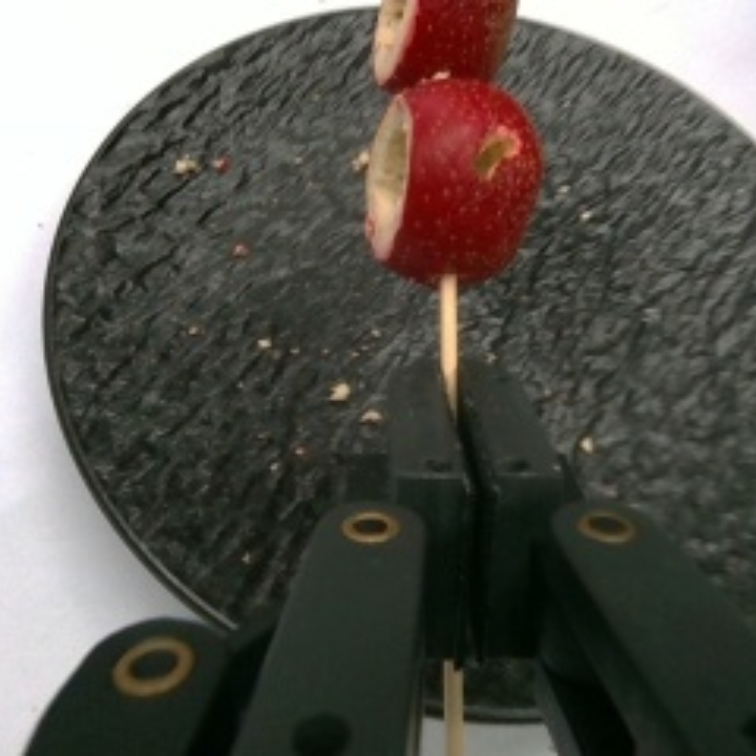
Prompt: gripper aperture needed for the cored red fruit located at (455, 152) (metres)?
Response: 0.025 metres wide.

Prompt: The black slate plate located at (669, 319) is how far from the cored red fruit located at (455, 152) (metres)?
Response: Approximately 0.119 metres.

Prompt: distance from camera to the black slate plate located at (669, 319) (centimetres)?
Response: Approximately 18.6 centimetres.

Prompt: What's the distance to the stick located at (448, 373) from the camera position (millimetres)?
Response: Close to 102 millimetres.

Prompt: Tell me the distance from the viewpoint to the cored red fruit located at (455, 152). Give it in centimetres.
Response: That's 9.0 centimetres.

